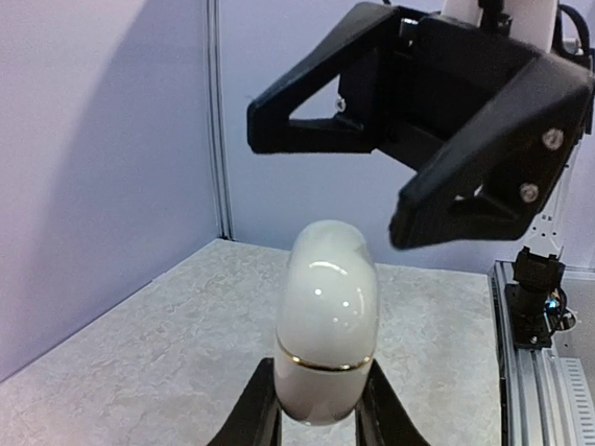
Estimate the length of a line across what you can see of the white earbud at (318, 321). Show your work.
Physical size ≈ 2.0 cm
Edges: (277, 317), (377, 329)
Apparent size = √((377 - 277)² + (329 - 317)²) = 101 px
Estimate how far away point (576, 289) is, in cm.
60.4
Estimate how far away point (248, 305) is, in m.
0.649
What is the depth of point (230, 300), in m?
0.664
